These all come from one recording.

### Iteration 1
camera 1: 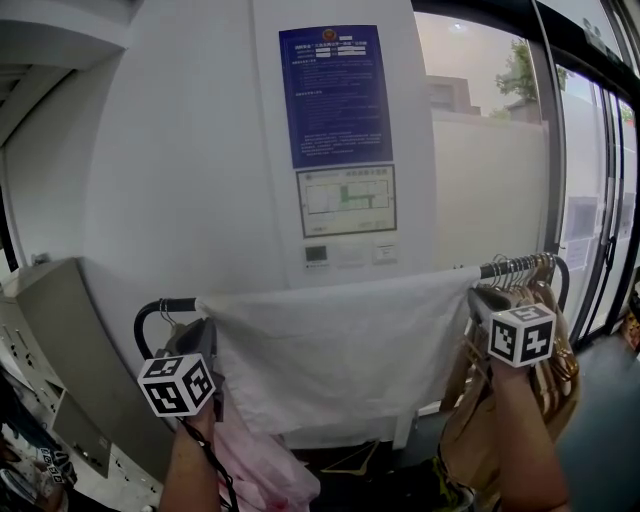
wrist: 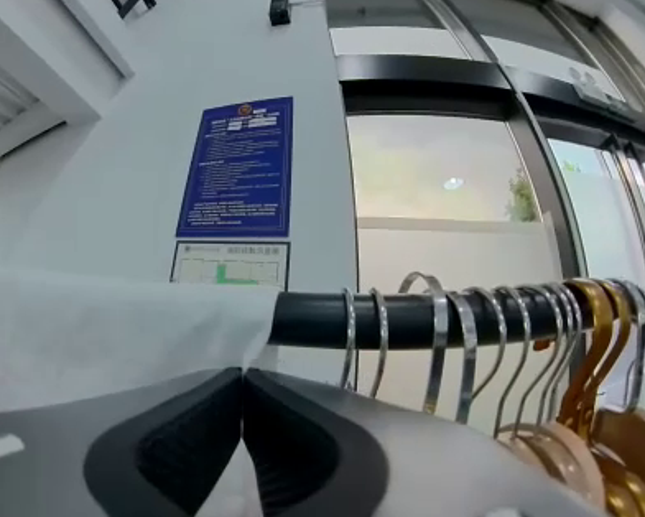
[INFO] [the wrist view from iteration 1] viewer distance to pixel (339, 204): 575 mm

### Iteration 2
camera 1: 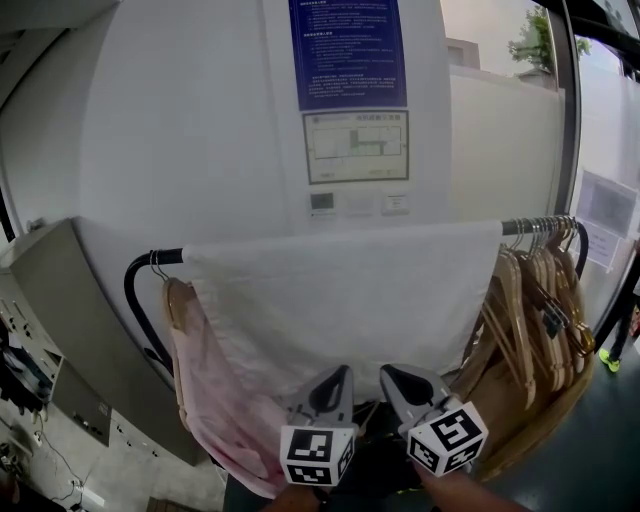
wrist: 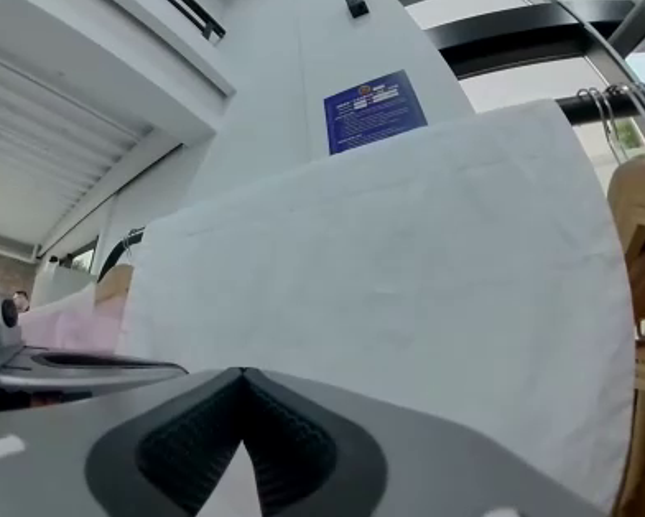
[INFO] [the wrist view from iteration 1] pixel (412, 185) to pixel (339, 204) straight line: 520 mm
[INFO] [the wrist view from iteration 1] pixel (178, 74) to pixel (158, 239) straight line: 746 mm
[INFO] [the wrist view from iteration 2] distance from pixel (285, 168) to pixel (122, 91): 882 mm
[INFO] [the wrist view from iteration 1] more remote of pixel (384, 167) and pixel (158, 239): Pixel (384, 167)
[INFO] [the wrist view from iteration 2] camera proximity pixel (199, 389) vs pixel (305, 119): Pixel (199, 389)
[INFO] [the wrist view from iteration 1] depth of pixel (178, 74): 748 mm
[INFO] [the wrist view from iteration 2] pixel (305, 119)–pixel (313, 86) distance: 171 mm
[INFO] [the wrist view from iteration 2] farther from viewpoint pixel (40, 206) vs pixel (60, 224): Pixel (60, 224)
